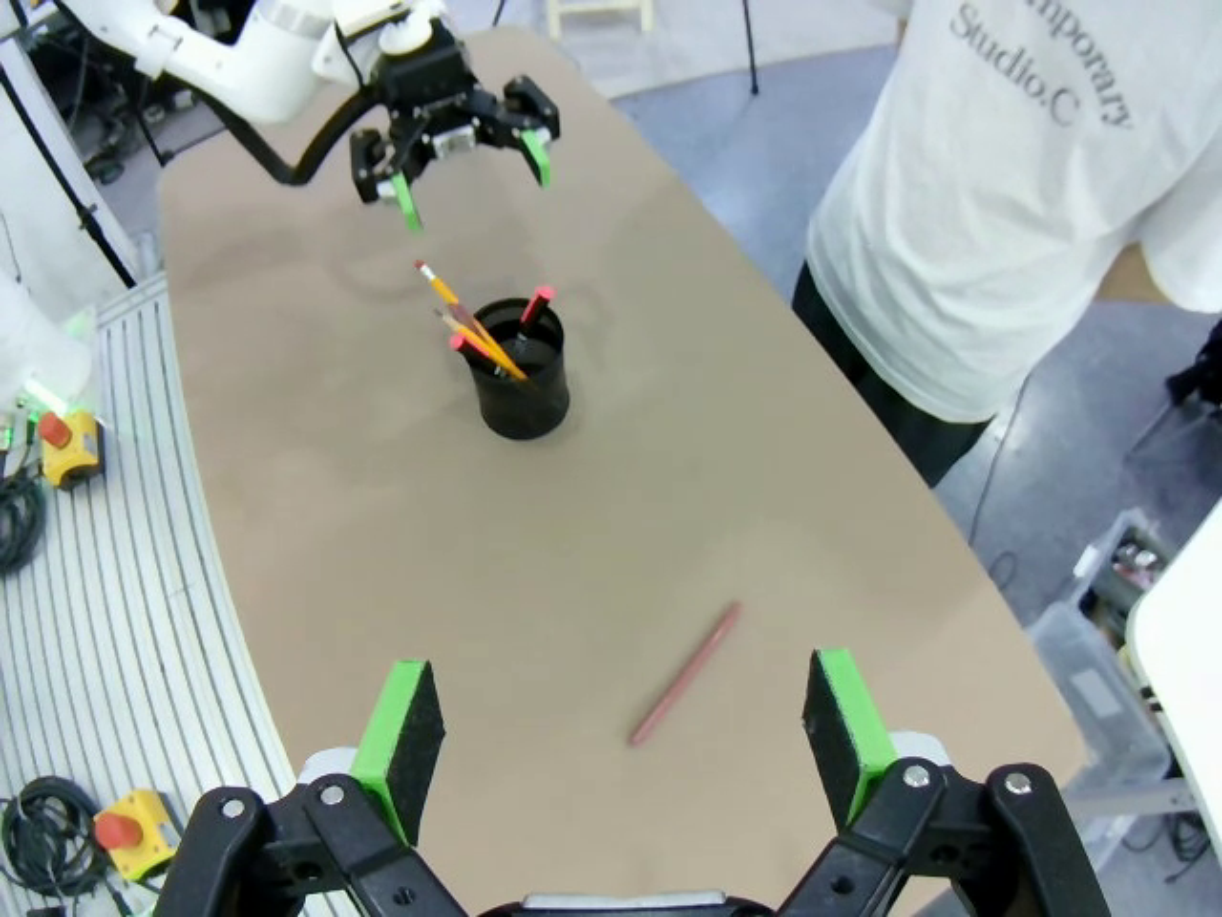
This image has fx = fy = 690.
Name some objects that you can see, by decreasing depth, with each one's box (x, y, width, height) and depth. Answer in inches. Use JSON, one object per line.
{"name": "clear plastic bin", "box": [1027, 604, 145, 265], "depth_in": 49.8}
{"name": "black pencil cup", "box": [464, 298, 105, 141], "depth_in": 22.5}
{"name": "red marker", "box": [517, 287, 39, 51], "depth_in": 21.1}
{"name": "red marker", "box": [449, 332, 55, 44], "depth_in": 21.0}
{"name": "red pencil", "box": [628, 600, 115, 147], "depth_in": 20.7}

